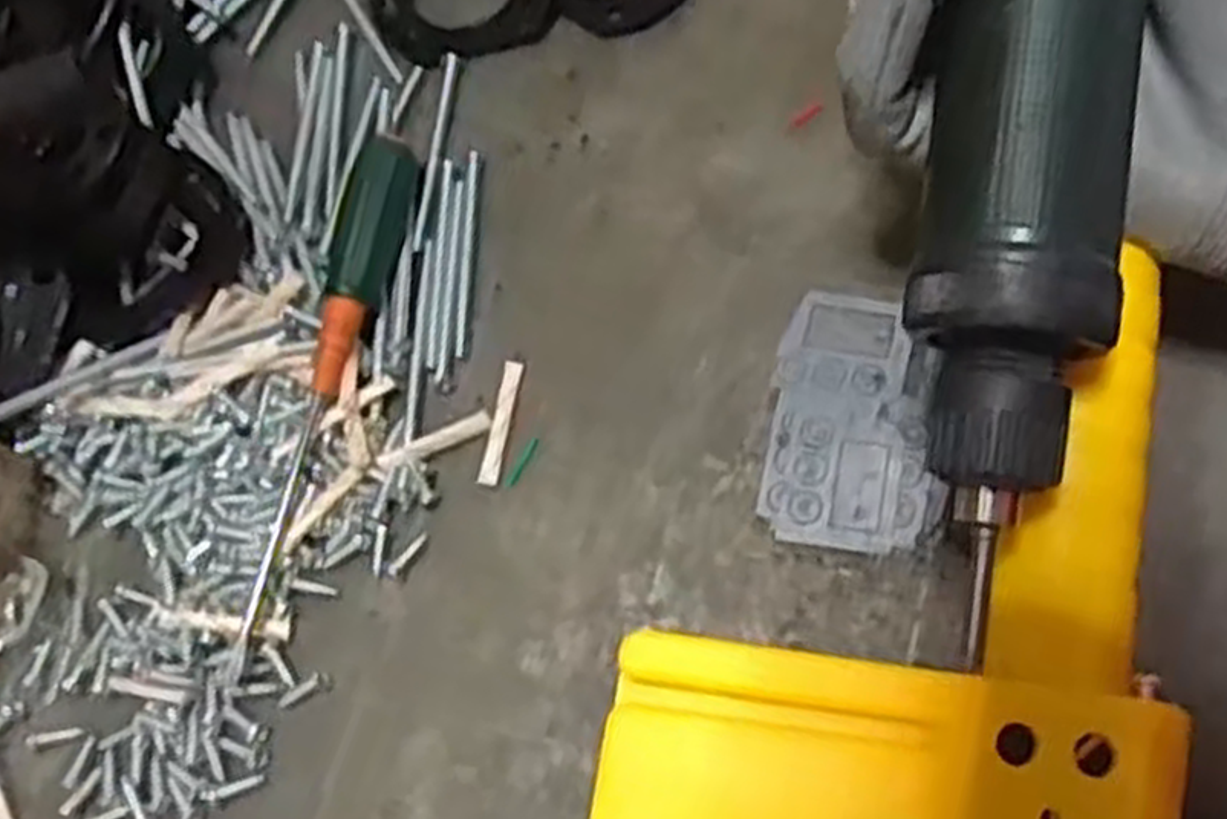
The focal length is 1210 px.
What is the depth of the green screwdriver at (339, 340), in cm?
31.5
